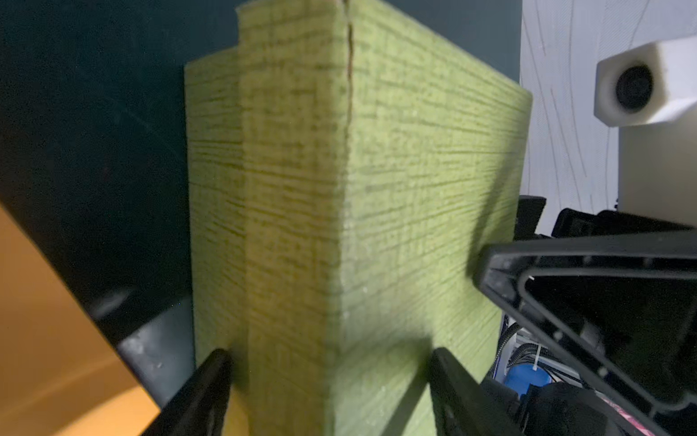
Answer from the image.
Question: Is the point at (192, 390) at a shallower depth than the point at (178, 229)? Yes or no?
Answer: yes

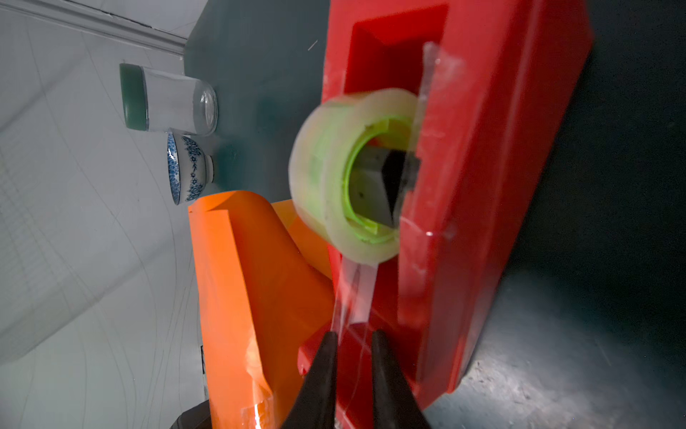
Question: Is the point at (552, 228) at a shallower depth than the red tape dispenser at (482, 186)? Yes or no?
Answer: no

